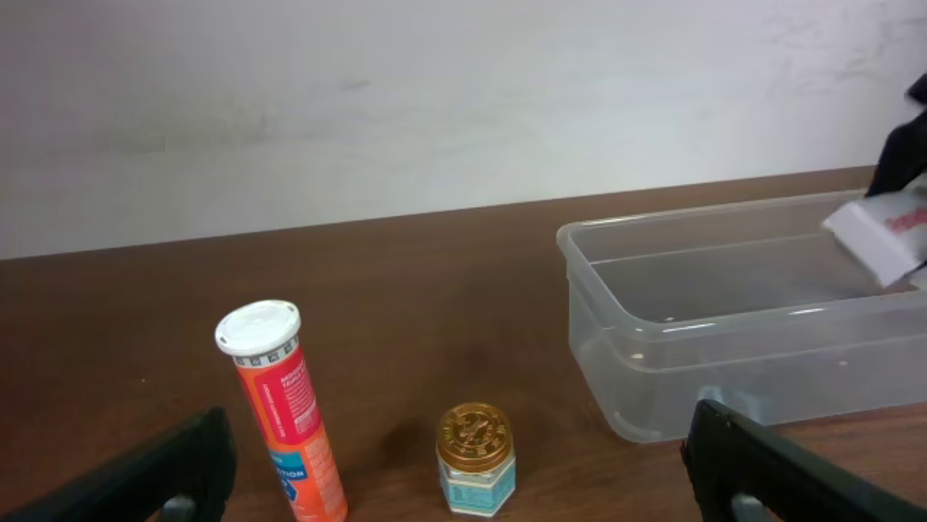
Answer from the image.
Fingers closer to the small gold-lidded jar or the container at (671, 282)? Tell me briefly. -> Looks like the small gold-lidded jar.
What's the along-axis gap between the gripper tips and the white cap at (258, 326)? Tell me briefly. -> About 9.4 centimeters along the axis.
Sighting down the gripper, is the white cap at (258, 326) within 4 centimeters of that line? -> no
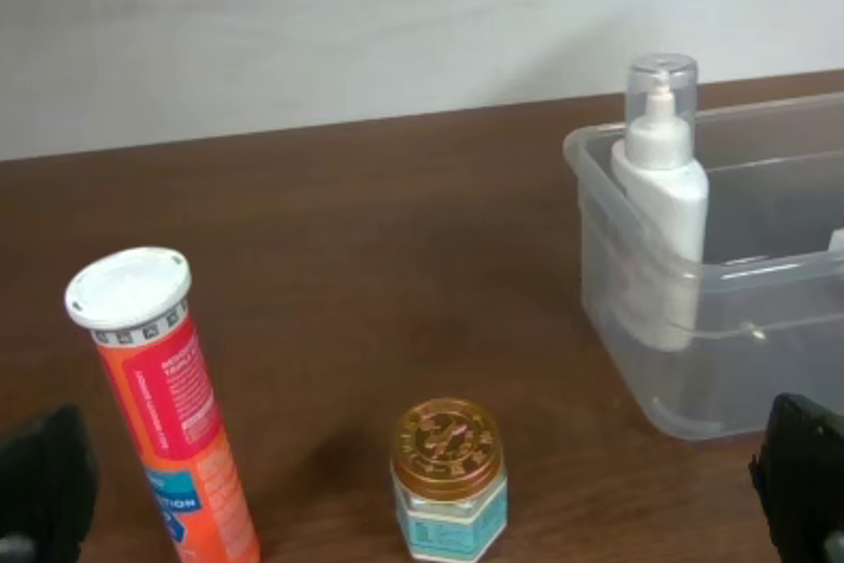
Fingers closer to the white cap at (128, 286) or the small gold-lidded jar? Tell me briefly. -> Looks like the white cap.
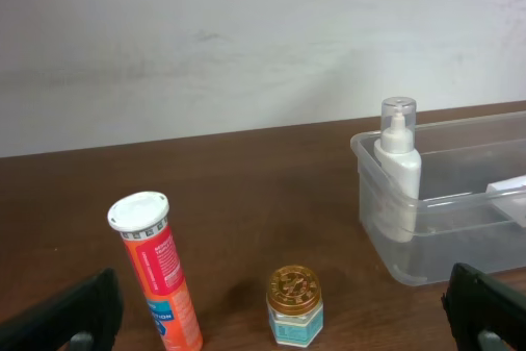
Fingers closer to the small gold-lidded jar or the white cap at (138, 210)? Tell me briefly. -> Looks like the white cap.
